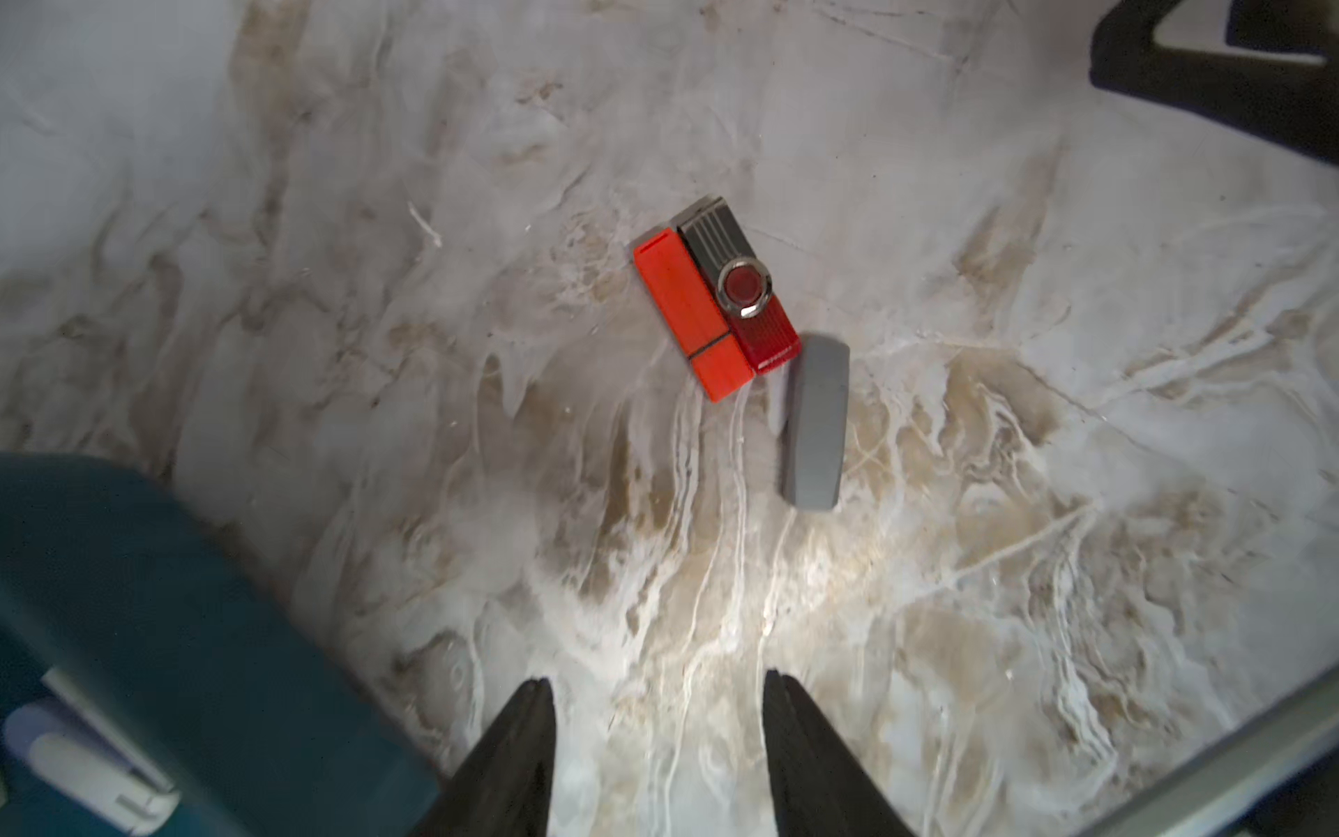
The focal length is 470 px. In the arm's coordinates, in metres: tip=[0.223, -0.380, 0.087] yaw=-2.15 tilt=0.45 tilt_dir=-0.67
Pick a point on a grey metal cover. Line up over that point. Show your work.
Grey metal cover: at (739, 283)
Spot straight below the gripper: (654, 575)
Offset right in the picture ~ 0.028 m
Offset up in the picture ~ 0.095 m
Picture right, in the arm's axes = (cos(yaw), sin(yaw)) = (cos(-2.15), sin(-2.15)) = (-0.547, -0.837)
Picture up, in the arm's axes = (-sin(yaw), cos(yaw)) = (0.837, -0.547)
Move = offset right * picture right + offset up * picture up = 0.028 * (-0.547, -0.837) + 0.095 * (0.837, -0.547) = (0.064, -0.075) m
Goal = tip + move = (0.223, -0.380) + (0.064, -0.075) = (0.287, -0.455) m
Length of the move = sqrt(0.064**2 + (-0.075)**2) = 0.099 m
Already lined up (within 0.02 m)? 0.099 >= 0.02, so no
